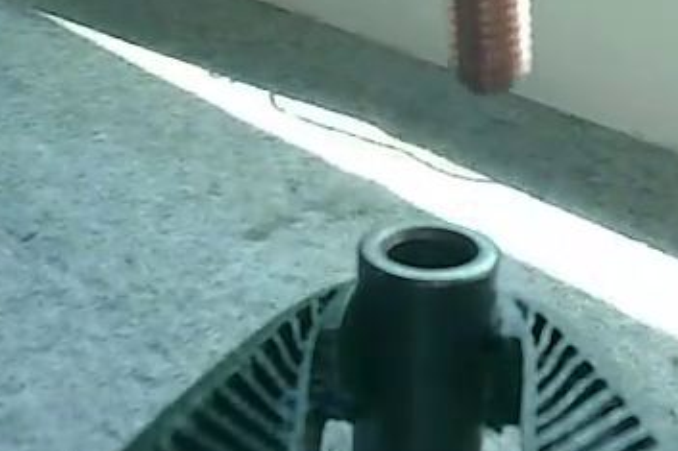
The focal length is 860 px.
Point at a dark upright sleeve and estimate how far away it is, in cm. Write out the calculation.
Position in the image: (417, 363)
Edge pixels: (339, 349), (495, 380)
Span in the image = sqrt((495 - 339)^2 + (380 - 349)^2) = 159 px
Real span: about 2.1 cm
Distance = focal length * real span / span in the image = 860 * 2.1 / 159 = 11.4 cm
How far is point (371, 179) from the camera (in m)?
0.450
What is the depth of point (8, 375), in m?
0.302
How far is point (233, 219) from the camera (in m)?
0.403
